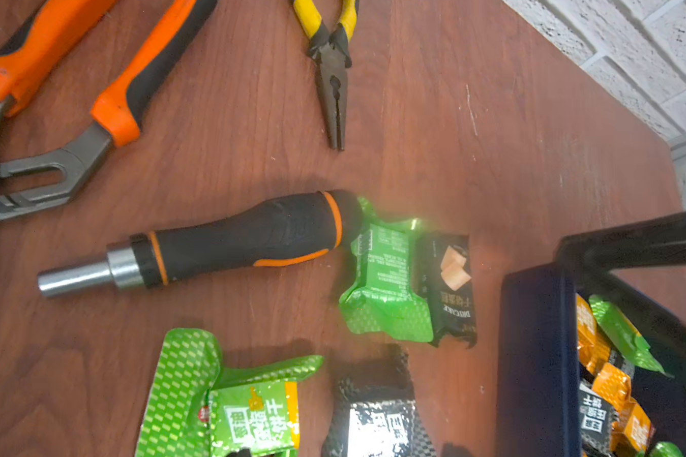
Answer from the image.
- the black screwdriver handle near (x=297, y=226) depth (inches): 6.9
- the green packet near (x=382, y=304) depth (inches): 8.3
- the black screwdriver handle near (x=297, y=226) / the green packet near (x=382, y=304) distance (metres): 0.071
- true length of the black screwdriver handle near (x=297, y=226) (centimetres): 11.5
